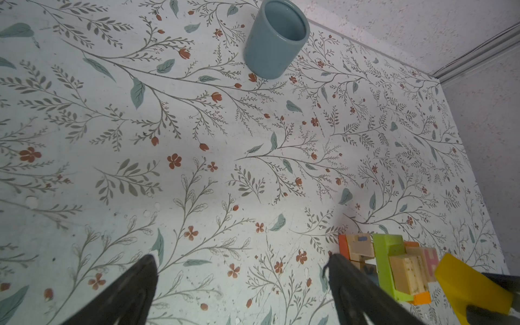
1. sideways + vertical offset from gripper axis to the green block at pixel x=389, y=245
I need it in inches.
To center the green block at pixel x=389, y=245 on the tool axis, the gripper moves 6.2 in to the right and 3.1 in down.
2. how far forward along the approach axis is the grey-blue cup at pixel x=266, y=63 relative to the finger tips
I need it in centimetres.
Looks like 23.9 cm.
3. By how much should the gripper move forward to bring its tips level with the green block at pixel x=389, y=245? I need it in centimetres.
7.5 cm along the approach axis.
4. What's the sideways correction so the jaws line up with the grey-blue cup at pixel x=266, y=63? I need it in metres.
Roughly 0.035 m to the right for the grey-blue cup at pixel x=266, y=63.
